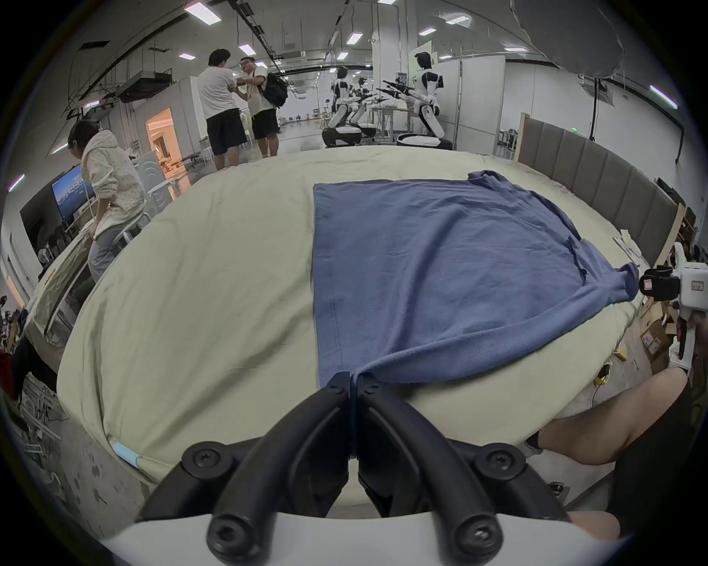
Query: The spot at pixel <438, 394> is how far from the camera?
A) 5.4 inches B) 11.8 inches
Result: A) 5.4 inches
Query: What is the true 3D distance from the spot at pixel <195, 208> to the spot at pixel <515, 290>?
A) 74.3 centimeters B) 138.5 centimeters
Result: A) 74.3 centimeters
